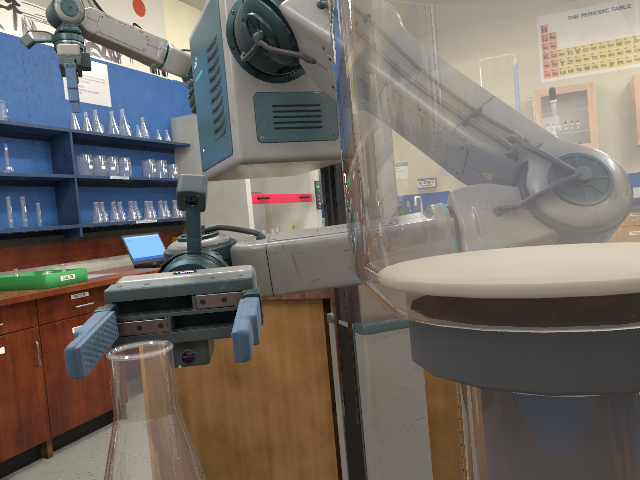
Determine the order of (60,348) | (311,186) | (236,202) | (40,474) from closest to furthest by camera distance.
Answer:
(40,474)
(60,348)
(236,202)
(311,186)

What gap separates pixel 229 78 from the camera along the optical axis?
797 mm

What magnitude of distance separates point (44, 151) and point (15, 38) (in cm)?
71.1

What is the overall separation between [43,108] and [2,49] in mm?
414

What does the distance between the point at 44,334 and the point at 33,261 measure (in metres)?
0.871

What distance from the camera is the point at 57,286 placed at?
9.886 feet

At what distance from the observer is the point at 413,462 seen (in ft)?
3.211

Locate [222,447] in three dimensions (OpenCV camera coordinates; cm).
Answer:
(-31.6, 67.3, 185.1)

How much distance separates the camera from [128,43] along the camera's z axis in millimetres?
1399

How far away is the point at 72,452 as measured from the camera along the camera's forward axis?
9.657 feet

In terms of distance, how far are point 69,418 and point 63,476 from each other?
0.390 m

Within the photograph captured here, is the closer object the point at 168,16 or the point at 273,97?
the point at 273,97

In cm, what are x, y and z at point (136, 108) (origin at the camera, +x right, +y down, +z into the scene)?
(-146.5, -105.0, 455.6)

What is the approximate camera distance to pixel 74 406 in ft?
9.923

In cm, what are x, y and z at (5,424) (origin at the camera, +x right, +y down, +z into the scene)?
(-146.5, 86.0, 265.9)

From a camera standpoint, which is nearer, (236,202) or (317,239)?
(317,239)

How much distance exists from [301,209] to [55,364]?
3417mm

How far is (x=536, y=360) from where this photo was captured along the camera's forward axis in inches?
3.22

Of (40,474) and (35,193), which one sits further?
(35,193)

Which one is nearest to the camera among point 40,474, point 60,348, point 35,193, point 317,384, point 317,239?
point 317,239

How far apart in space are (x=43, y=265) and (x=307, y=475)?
103.62 inches

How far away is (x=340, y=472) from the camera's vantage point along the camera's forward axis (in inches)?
67.38

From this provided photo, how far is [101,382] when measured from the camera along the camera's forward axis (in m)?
3.204
